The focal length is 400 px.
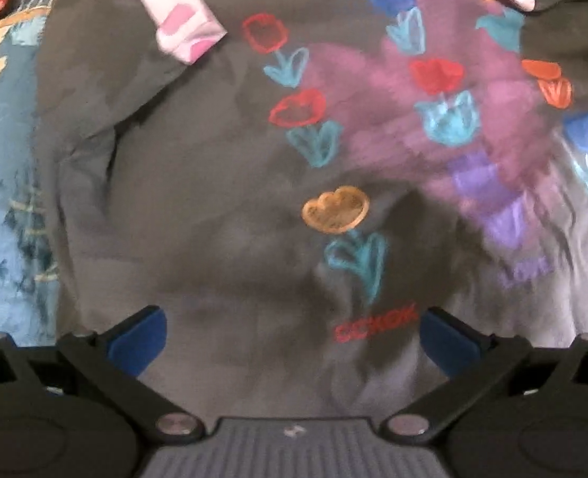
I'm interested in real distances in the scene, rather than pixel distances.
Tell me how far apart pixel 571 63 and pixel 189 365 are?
329mm

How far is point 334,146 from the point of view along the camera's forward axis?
0.234 meters

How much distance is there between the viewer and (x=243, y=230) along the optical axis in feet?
0.754

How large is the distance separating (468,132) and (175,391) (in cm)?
23.8

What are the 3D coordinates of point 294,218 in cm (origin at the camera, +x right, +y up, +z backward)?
(0.0, 1.2, -22.8)

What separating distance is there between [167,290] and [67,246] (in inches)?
3.57

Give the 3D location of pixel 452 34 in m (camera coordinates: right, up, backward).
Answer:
(0.113, 0.143, -0.233)

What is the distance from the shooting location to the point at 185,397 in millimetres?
204

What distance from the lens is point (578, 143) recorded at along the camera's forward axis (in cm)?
20.4

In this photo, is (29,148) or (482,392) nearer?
(482,392)

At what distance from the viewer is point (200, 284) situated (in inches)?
8.82

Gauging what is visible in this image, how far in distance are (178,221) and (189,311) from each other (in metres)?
0.056

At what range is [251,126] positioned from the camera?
24.0 centimetres

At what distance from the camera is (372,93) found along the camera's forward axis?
23.5 cm

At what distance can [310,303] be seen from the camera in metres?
0.214

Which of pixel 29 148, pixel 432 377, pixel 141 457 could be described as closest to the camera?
pixel 141 457

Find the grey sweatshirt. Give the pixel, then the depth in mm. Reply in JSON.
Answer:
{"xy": [214, 164], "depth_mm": 238}

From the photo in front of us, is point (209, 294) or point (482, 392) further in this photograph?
point (209, 294)
